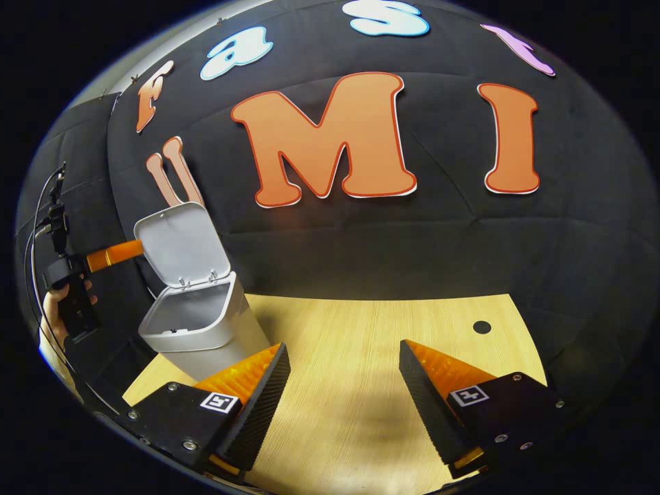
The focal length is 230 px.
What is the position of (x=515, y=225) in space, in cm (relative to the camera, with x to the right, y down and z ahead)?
(51.5, -7.5, 45.3)

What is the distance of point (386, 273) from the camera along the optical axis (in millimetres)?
661

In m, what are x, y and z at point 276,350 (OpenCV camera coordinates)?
(-0.038, 0.080, 0.134)

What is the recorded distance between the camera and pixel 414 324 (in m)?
0.632

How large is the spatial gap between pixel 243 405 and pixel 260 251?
655mm

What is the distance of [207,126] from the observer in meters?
0.445

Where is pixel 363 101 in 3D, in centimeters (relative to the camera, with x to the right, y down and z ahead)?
(6.7, -35.1, 36.6)

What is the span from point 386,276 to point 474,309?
36.0 cm

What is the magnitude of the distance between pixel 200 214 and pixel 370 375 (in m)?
0.605

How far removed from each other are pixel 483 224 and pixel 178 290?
2.738 ft

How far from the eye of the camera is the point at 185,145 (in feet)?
1.577

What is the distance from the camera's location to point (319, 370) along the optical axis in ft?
1.696

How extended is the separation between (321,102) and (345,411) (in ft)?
2.637

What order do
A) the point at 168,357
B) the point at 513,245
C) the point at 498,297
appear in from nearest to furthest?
the point at 168,357 < the point at 513,245 < the point at 498,297

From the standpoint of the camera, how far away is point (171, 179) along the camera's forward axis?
1.893ft

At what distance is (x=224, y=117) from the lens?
43.1 cm

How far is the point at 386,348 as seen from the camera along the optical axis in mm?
562

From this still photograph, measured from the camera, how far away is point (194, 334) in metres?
0.310

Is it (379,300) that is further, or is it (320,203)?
(379,300)

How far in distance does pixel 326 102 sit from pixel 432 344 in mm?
764

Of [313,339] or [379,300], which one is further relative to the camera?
[379,300]

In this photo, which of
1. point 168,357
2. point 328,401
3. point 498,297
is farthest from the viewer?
point 498,297

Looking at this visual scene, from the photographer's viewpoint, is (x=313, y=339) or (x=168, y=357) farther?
(x=313, y=339)
